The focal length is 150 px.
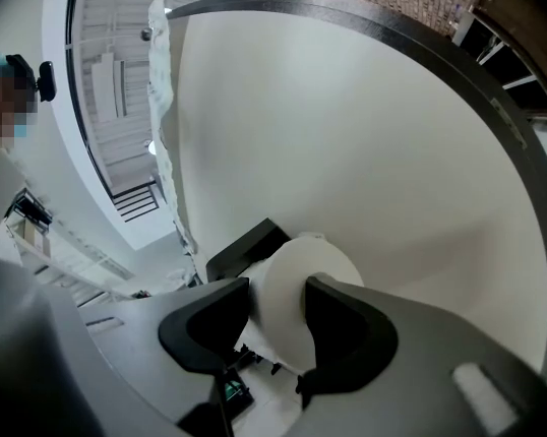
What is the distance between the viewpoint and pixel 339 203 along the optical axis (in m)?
0.133

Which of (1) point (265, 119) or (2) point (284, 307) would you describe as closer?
(2) point (284, 307)

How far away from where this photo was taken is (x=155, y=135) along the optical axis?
0.530m

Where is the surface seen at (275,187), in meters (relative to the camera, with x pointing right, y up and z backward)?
(0.002, 0.037, -0.180)

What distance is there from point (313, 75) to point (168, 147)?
1.427ft

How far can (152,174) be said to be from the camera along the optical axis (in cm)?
317.8

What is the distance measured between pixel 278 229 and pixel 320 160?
112mm

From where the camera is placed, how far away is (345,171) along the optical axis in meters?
0.116

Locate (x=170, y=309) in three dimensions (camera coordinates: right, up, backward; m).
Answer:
(-0.046, -0.042, -0.056)

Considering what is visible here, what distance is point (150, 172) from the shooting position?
3.193 m

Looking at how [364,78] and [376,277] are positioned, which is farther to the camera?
[376,277]

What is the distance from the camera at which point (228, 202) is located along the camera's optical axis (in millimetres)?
286

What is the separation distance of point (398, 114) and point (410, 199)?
6.1 cm

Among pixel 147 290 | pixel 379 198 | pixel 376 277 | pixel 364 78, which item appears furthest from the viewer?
pixel 147 290

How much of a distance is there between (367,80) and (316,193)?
0.104 m

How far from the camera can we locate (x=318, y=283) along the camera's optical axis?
0.099 meters

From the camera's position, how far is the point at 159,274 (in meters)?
2.877

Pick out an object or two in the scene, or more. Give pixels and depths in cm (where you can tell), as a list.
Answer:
- roll (301, 262)
- holder (243, 248): 17.6 cm
